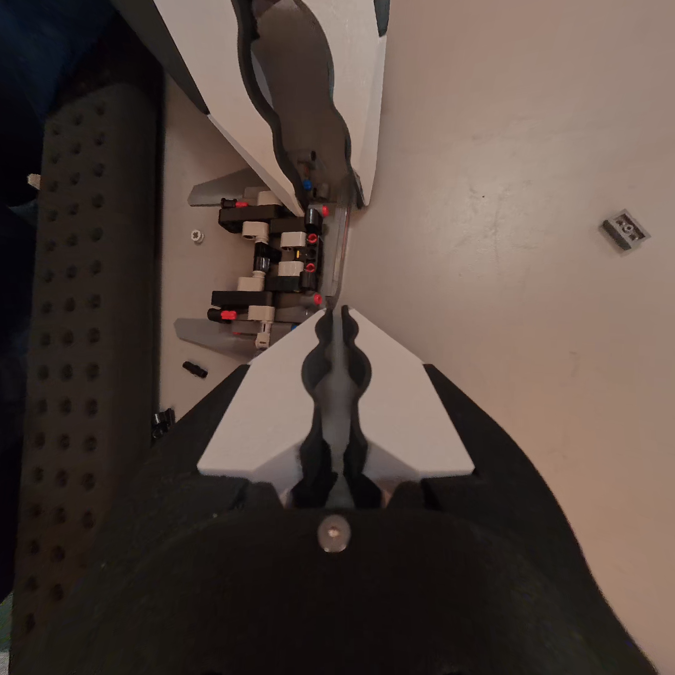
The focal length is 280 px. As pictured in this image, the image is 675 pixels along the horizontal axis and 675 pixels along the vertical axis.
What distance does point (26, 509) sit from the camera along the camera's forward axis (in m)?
0.179

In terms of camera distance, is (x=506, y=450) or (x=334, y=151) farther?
(x=334, y=151)

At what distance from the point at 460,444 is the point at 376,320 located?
91 millimetres

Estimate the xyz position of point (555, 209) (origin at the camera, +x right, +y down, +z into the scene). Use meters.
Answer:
(0.103, -0.061, 0.134)

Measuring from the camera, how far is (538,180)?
137 mm

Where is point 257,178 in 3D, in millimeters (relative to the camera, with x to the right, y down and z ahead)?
(-50, -100, 179)

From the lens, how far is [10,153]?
24.0 cm

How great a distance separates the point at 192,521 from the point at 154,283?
0.610 ft

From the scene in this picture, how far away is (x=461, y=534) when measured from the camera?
0.049m

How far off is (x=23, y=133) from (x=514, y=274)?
368mm

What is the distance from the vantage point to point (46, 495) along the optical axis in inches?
6.91

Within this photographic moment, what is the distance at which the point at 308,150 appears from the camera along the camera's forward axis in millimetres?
159

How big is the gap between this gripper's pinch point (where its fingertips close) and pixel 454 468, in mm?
102

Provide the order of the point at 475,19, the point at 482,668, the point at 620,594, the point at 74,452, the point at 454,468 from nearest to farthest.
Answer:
the point at 482,668 < the point at 454,468 < the point at 620,594 < the point at 475,19 < the point at 74,452

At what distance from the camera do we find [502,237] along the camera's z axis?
0.457 feet

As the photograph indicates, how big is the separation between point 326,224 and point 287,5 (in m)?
0.154

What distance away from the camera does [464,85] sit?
5.91 inches

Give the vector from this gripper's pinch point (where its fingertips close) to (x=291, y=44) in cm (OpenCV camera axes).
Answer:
(-3.0, -17.3, 2.9)

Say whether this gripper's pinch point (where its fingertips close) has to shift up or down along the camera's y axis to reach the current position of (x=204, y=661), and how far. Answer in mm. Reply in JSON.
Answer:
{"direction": "down", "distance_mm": 57}

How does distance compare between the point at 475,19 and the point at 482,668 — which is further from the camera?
the point at 475,19

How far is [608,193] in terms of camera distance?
128mm

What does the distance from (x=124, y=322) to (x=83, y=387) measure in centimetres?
4.6

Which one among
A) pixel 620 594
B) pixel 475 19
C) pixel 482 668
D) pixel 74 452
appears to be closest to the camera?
pixel 482 668

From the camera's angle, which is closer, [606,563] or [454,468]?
[454,468]

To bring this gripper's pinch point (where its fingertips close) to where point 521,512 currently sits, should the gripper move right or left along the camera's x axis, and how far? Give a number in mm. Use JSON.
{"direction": "right", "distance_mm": 36}

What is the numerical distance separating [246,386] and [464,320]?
0.108 metres

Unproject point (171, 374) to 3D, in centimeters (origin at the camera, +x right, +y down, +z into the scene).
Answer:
(-10.9, 2.4, 18.5)
